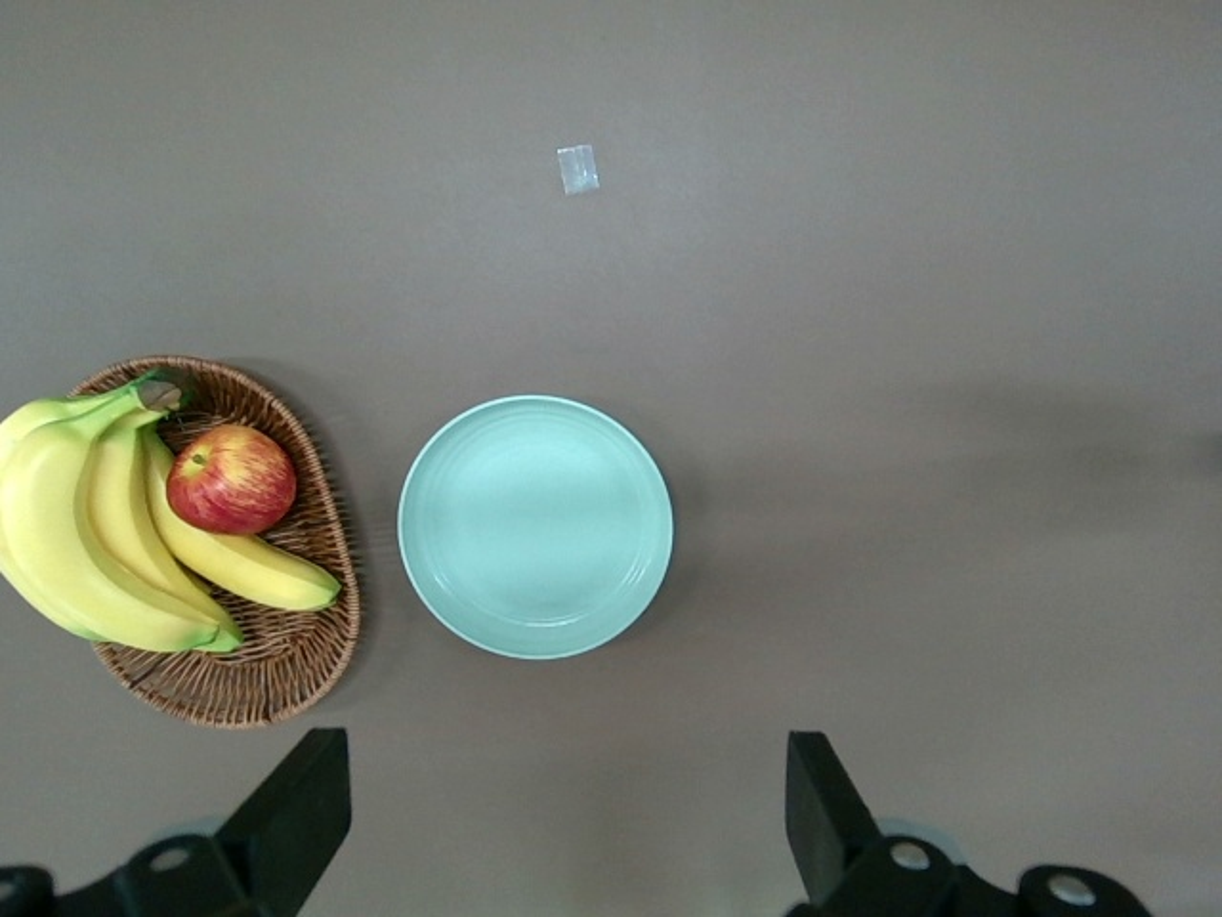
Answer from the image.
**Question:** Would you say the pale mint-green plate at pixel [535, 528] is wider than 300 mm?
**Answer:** No.

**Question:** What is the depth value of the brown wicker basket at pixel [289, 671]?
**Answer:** The z-distance from the camera to the brown wicker basket at pixel [289, 671] is 565 mm.

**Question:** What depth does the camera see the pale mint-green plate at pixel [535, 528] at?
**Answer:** The camera sees the pale mint-green plate at pixel [535, 528] at a depth of 555 mm.

